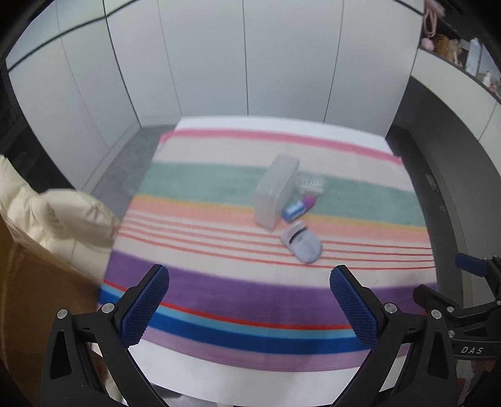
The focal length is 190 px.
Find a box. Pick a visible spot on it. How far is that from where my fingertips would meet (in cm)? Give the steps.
Where the fingertips would meet: at (248, 261), depth: about 13.1 cm
Box: at (277, 184), depth: about 21.1 cm
Forward = object depth - fingertip depth = 21.1 - 13.1 = 8.0 cm
Right of the fingertips: about 3.2 cm
Down from the fingertips: about -6.5 cm
Total distance = sqrt(forward^2 + right^2 + down^2) = sqrt(8.0^2 + 3.2^2 + (-6.5)^2) = 10.8 cm
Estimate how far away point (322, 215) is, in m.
0.277
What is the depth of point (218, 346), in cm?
18.5
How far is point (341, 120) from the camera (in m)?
0.966
